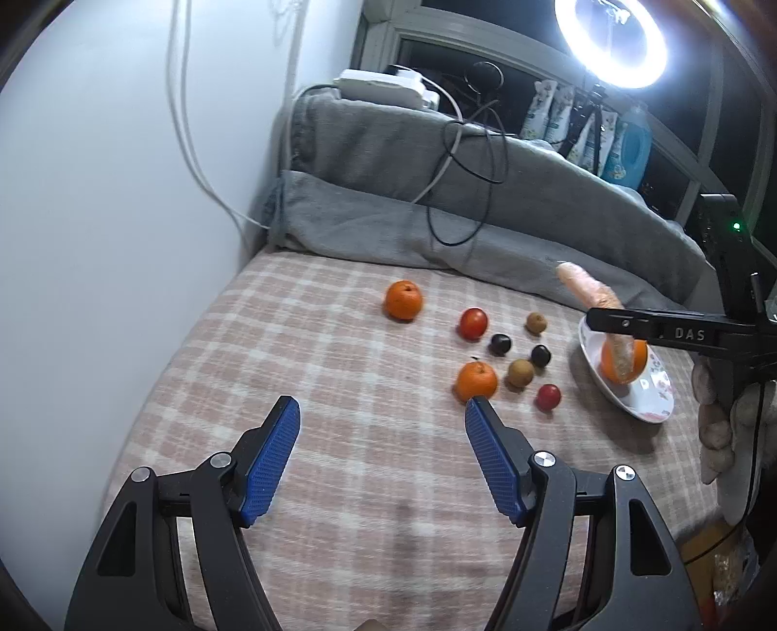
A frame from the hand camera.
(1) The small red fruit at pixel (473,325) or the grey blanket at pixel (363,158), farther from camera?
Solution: The grey blanket.
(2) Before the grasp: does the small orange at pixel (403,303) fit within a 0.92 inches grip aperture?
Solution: No.
